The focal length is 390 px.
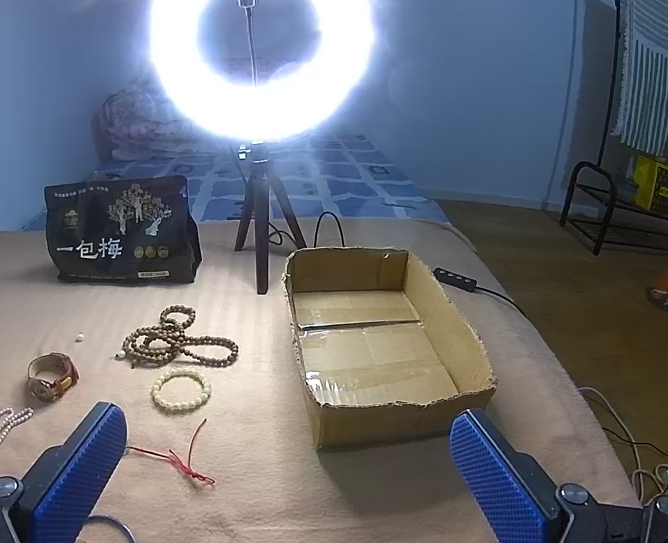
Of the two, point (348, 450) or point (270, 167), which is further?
point (270, 167)

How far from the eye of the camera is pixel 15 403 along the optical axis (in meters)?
0.296

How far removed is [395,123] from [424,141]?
0.557ft

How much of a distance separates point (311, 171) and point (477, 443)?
105.7 cm

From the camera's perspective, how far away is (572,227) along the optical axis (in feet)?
6.075

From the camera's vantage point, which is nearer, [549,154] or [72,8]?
[72,8]

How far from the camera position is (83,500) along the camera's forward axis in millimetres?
66

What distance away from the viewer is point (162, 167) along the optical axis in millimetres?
1075

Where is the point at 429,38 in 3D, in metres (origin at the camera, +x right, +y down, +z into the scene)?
(0.468, -1.064, 1.539)

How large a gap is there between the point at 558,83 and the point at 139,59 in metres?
2.036

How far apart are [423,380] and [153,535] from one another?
29.2cm

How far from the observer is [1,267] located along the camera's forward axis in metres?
0.513

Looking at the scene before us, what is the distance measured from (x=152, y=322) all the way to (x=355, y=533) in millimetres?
341

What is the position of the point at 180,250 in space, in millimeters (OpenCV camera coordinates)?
(-208, -30, 505)

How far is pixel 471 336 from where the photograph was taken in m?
0.374

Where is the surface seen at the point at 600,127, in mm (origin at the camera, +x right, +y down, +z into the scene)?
(1599, -853, 1813)

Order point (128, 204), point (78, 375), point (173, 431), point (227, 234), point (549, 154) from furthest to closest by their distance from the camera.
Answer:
point (549, 154)
point (227, 234)
point (128, 204)
point (78, 375)
point (173, 431)

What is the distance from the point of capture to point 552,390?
39.5 cm

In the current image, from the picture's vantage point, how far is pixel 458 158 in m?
1.865

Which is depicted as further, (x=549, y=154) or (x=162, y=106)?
(x=549, y=154)

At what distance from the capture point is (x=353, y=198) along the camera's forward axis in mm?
911

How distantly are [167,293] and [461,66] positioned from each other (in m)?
1.727

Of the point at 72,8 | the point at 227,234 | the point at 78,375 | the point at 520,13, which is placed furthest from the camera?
the point at 520,13
